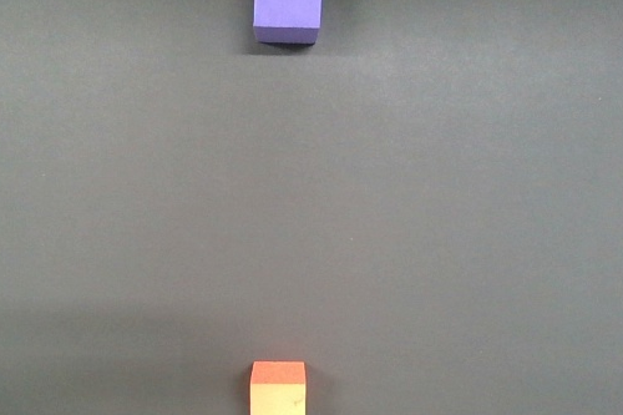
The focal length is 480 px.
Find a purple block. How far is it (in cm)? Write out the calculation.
Pixel: (287, 5)
Opposite edges: (254, 10), (320, 10)
Size in the image = 320 - 254 = 66 px
Physical size ~ 6.1 cm
Distance from the camera = focal length * physical size / size in the image = 480 * 6.1 / 66 = 44.4 cm
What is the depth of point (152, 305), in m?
0.570
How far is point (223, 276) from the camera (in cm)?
55.7
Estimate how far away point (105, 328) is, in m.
0.580
